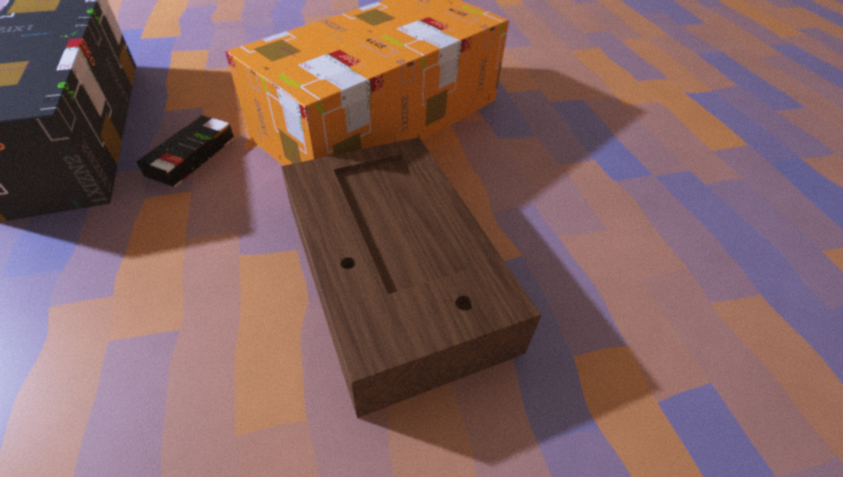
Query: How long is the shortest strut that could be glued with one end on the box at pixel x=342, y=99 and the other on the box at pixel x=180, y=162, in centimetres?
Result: ~1.2 cm
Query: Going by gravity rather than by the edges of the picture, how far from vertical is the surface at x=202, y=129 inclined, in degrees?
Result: ~90°
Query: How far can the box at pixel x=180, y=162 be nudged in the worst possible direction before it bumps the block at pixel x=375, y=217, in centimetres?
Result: ~8.6 cm
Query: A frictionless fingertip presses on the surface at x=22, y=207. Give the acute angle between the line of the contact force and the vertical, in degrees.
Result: ~90°
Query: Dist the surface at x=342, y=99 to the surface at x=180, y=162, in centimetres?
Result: ~13.0 cm
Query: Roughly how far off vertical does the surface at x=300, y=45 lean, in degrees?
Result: ~90°
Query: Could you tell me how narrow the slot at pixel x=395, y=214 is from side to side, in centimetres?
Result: ~4.5 cm
